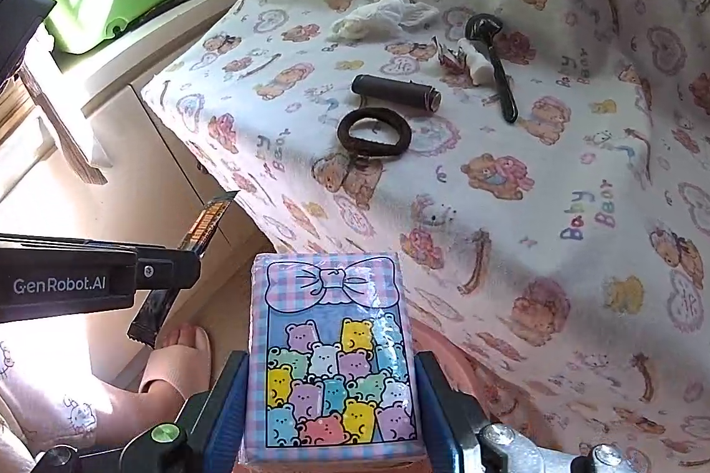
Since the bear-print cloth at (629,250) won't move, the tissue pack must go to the right in the image to meet it.
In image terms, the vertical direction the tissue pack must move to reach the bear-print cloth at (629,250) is up.
